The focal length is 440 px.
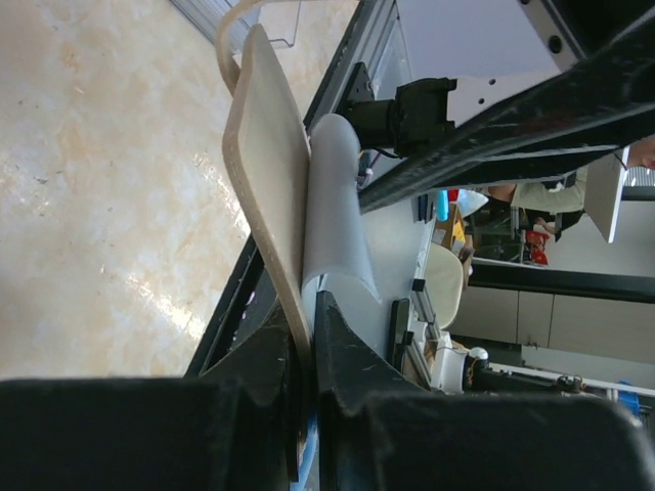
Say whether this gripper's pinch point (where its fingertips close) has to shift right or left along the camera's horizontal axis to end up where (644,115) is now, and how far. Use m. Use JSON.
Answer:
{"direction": "right", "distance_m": 0.089}

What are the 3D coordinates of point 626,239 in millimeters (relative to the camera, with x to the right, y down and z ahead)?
(3137, -59, 4748)

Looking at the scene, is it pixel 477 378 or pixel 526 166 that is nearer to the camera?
pixel 526 166

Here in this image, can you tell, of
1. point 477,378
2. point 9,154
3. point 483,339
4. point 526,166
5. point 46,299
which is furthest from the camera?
point 483,339

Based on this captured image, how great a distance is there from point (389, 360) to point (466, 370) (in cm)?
38.6

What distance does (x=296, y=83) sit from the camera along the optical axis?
18.72 inches

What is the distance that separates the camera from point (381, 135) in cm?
54.8

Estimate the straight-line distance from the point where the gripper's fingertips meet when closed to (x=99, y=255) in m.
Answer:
0.180

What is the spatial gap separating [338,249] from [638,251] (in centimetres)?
556.7

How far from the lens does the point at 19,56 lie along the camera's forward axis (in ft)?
0.709

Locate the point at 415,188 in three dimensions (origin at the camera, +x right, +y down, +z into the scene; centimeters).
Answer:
(2.6, -1.7, 13.3)

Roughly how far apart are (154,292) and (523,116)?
0.272 m

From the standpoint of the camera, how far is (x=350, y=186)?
130 mm

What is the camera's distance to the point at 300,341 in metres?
0.095

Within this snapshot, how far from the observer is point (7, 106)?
21.2 centimetres

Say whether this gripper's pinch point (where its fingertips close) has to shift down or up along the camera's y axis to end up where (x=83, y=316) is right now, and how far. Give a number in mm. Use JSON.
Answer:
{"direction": "down", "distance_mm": 24}

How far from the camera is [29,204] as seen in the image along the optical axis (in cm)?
22.5

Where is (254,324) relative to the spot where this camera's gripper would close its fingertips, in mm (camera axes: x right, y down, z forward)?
(-64, 58, 278)

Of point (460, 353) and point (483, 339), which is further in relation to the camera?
point (483, 339)

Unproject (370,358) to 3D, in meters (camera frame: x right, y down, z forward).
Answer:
(0.009, 0.023, 0.089)

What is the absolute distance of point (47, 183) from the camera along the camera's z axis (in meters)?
0.234

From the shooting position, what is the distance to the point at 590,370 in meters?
4.279

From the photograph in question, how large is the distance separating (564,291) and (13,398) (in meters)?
4.859

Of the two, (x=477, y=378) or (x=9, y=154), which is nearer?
(x=9, y=154)

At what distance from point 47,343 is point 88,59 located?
16.5cm

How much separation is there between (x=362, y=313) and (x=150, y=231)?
0.442 metres

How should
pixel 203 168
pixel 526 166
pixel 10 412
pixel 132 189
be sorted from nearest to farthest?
1. pixel 10 412
2. pixel 526 166
3. pixel 132 189
4. pixel 203 168
